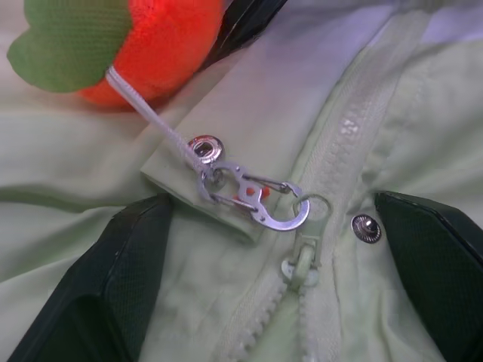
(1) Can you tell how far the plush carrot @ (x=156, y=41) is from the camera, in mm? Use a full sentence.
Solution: Measured from the camera, the plush carrot @ (x=156, y=41) is 94 mm away.
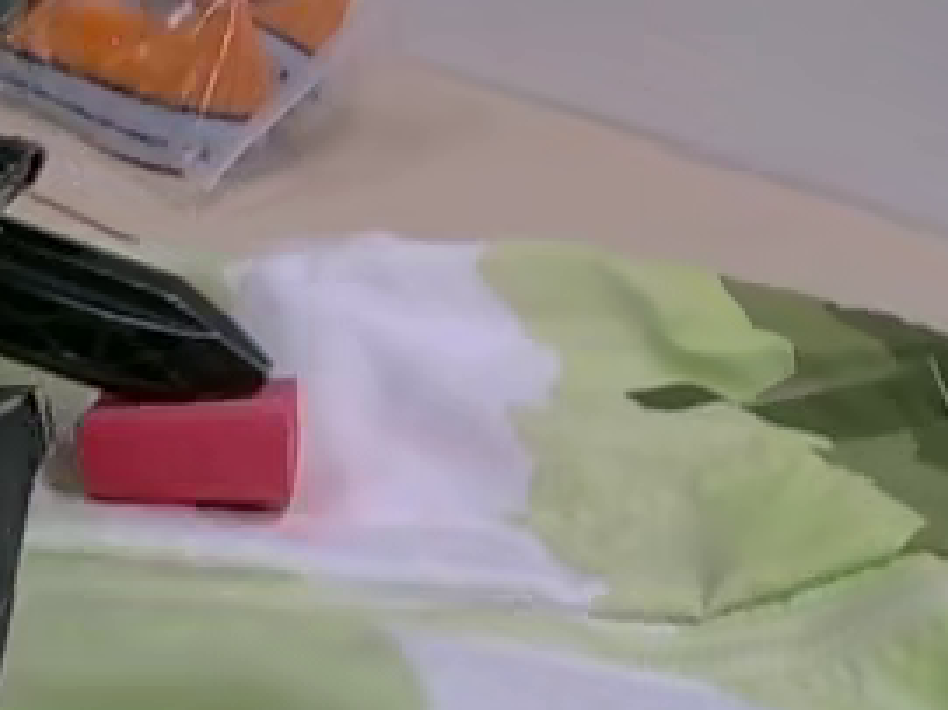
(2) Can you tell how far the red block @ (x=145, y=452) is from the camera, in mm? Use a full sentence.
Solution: Measured from the camera, the red block @ (x=145, y=452) is 318 mm away.
